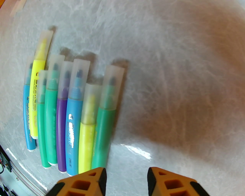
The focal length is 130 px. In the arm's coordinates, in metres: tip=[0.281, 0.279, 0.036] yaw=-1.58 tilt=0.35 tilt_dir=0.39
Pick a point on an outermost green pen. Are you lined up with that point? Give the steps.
Outermost green pen: at (104, 134)
Where the gripper would land: (130, 150)
Gap right in the picture ≈ -0.022 m
Gap up in the picture ≈ 0.020 m
Picture right, in the arm's axes = (cos(yaw), sin(yaw)) = (cos(-1.58), sin(-1.58)) = (-0.009, -1.000)
Picture up, in the arm's axes = (-sin(yaw), cos(yaw)) = (1.000, -0.009)
Move = gap right × picture right + gap up × picture up = -0.022 × (-0.009, -1.000) + 0.020 × (1.000, -0.009) = (0.020, 0.022) m
Target = tip + move = (0.281, 0.279) + (0.020, 0.022) = (0.301, 0.301) m
Length of the move = √(0.020² + 0.022²) = 0.030 m
Lined up (within 0.02 m)? 0.030 ≥ 0.02, so no
